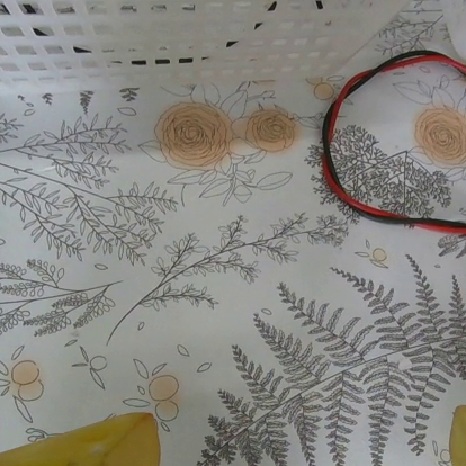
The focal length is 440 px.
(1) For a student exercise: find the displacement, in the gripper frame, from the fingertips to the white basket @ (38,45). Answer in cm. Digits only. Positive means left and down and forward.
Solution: +10.4, -7.7, +12.3
